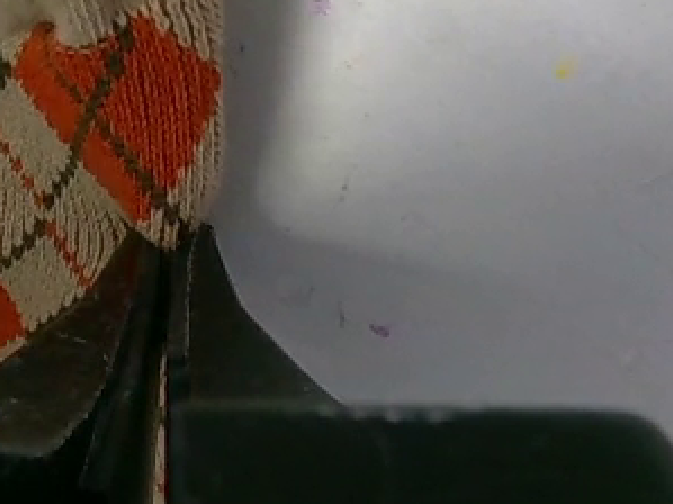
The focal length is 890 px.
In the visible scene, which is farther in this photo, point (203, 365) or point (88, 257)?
point (88, 257)

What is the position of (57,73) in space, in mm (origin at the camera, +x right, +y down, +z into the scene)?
(-41, -26, 124)

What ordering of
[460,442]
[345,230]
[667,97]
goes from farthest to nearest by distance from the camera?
[345,230] > [667,97] > [460,442]

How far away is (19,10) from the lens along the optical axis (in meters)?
0.119

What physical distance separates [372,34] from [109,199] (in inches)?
1.89

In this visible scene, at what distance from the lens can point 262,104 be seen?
0.129m

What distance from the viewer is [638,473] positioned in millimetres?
36

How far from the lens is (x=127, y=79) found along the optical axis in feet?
0.390

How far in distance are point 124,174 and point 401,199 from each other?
0.041 m

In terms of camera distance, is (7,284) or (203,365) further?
(7,284)

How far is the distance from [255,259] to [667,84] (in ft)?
0.224

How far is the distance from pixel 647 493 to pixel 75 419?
4.8 cm

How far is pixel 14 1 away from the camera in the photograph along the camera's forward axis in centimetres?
11.7

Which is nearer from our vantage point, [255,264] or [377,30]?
[377,30]

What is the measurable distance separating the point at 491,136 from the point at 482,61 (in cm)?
1.1

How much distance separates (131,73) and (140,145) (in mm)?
11

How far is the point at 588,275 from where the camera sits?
0.129 m

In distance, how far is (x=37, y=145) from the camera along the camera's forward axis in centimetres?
13.4

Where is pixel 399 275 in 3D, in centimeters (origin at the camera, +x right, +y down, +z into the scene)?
(0.9, 0.3, 14.0)

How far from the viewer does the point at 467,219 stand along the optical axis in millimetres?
130

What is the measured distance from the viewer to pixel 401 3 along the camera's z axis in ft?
0.372

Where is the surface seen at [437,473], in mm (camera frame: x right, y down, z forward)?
(4, 8, 35)

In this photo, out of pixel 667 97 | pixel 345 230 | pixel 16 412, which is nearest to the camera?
pixel 16 412
